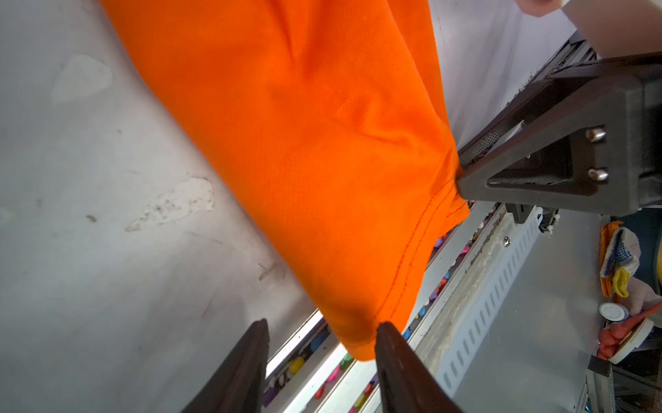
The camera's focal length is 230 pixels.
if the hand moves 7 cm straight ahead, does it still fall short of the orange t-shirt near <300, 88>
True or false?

False

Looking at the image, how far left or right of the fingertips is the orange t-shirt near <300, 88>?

1.1 cm left

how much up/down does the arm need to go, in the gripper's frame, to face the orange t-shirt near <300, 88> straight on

8.5 cm up

